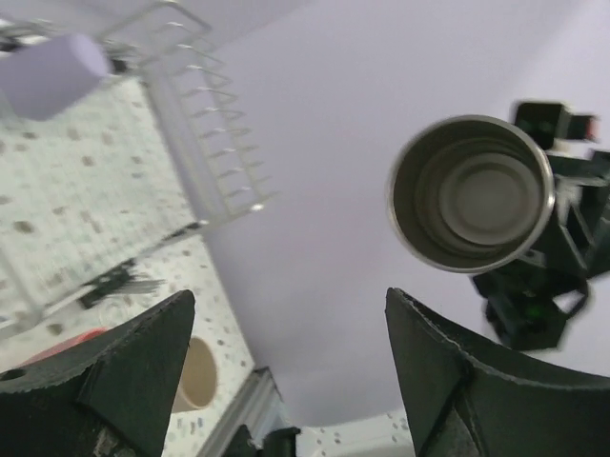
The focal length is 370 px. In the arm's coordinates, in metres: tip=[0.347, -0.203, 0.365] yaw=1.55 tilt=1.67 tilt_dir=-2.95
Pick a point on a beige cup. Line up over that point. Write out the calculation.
Beige cup: at (197, 385)
Where the gripper would land: left of the picture
Offset right in the picture ≈ 0.244 m
Offset up in the picture ≈ 0.173 m
Picture right, in the arm's axes = (cos(yaw), sin(yaw)) = (cos(1.55), sin(1.55)) = (0.021, 1.000)
Picture up, in the arm's axes = (-sin(yaw), cos(yaw)) = (-1.000, 0.021)
Move = offset right × picture right + offset up × picture up = 0.244 × (0.021, 1.000) + 0.173 × (-1.000, 0.021) = (-0.168, 0.248) m
Target = tip + move = (0.347, -0.203) + (-0.168, 0.248) = (0.179, 0.045) m
Distance to move = √((-0.168)² + 0.248²) = 0.300 m
Lined up before moving (within 0.02 m)? 0.300 ≥ 0.02, so no
